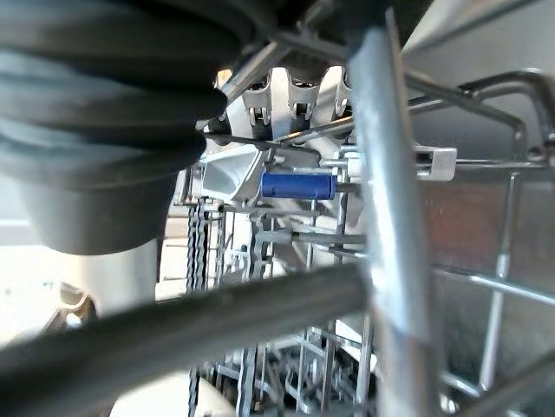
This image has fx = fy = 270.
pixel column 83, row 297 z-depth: 12.0 centimetres.
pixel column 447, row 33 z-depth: 13.6 centimetres.
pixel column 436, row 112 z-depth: 12.5 centimetres.
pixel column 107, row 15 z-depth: 4.8 centimetres.
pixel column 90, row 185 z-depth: 6.3 centimetres.
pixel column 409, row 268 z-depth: 4.2 centimetres.
